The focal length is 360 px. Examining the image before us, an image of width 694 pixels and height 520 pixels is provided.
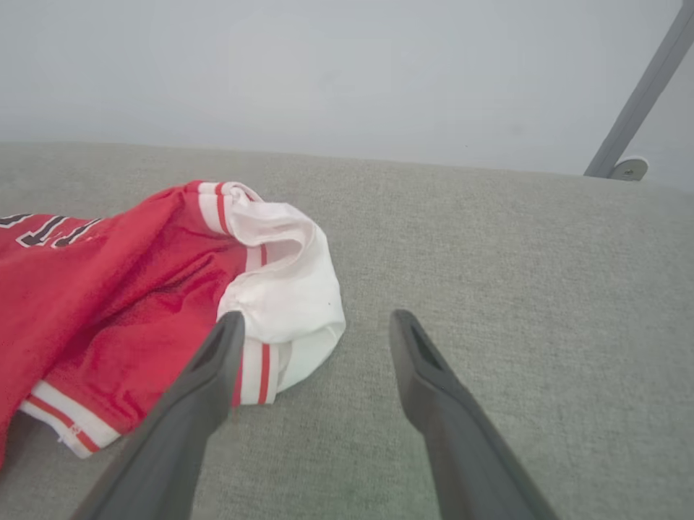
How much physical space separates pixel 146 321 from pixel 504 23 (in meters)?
0.43

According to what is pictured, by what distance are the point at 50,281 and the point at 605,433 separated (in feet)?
0.92

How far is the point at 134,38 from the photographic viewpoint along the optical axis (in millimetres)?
394

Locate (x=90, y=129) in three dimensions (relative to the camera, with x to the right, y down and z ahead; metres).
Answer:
(-0.380, -0.194, 0.487)

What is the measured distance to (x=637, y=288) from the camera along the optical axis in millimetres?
241

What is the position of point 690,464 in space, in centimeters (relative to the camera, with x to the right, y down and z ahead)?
(15.8, 9.5, 17.4)

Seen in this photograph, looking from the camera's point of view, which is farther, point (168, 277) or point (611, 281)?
point (611, 281)

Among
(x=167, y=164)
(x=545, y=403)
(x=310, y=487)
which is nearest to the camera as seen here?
(x=310, y=487)

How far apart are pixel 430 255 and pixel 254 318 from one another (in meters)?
0.13

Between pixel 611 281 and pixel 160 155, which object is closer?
pixel 611 281

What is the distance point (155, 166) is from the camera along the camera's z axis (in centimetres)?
31.3

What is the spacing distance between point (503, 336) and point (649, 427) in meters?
0.08

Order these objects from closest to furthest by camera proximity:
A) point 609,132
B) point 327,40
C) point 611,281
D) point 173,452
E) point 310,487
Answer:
1. point 173,452
2. point 310,487
3. point 611,281
4. point 327,40
5. point 609,132

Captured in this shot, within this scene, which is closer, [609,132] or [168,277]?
[168,277]

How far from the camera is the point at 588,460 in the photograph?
171 millimetres

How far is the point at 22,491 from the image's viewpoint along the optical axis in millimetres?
146

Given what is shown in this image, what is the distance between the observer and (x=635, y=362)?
0.676 feet

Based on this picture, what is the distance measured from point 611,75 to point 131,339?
51.7 centimetres

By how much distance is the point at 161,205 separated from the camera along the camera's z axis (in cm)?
17.9

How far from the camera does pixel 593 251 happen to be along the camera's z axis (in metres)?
0.26

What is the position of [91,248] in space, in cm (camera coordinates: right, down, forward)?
(-13.4, -0.6, 17.4)

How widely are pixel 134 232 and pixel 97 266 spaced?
24mm

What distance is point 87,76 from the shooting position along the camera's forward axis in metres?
0.43
